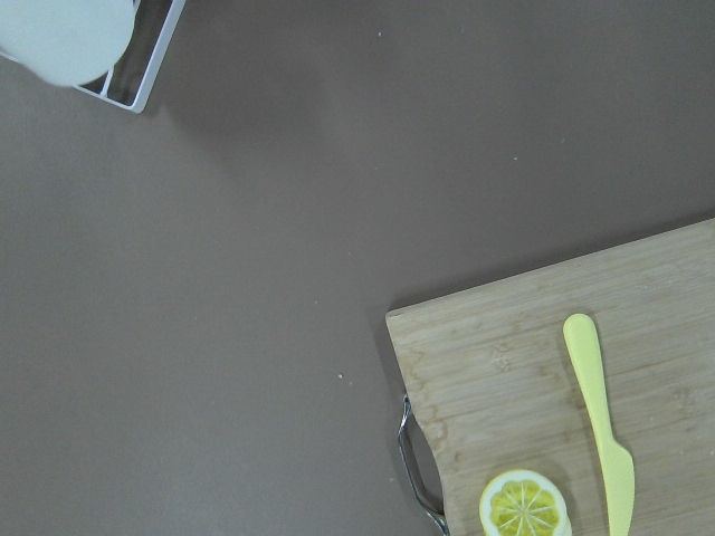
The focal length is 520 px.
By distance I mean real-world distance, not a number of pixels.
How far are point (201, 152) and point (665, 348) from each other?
14.36 inches

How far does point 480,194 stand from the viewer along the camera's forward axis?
381mm

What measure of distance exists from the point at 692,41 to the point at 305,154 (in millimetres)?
286

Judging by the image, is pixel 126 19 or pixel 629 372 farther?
pixel 629 372

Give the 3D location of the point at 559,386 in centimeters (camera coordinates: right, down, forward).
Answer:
(14.3, 8.3, 37.1)

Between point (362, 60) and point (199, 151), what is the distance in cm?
13.9

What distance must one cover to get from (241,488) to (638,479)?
295 mm

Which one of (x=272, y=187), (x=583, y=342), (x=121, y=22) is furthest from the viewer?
(x=272, y=187)

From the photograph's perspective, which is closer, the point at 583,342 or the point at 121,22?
the point at 121,22

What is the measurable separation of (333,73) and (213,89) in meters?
0.09

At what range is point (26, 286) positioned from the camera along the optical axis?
0.41 meters

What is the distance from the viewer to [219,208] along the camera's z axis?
1.291 feet

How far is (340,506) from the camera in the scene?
40.3cm

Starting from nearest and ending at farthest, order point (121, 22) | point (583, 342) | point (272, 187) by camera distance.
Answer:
point (121, 22), point (583, 342), point (272, 187)

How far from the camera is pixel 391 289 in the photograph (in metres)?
0.39

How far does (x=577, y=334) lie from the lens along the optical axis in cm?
36.0

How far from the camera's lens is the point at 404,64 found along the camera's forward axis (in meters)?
0.38

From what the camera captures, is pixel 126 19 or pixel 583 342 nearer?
pixel 126 19

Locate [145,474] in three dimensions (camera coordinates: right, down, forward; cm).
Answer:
(-16.8, 16.1, 41.1)

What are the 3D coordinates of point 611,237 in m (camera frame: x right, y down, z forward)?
(0.184, -0.025, 0.377)

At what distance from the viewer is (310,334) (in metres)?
0.40

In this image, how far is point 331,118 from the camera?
0.38 m

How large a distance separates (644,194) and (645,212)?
0.042 ft
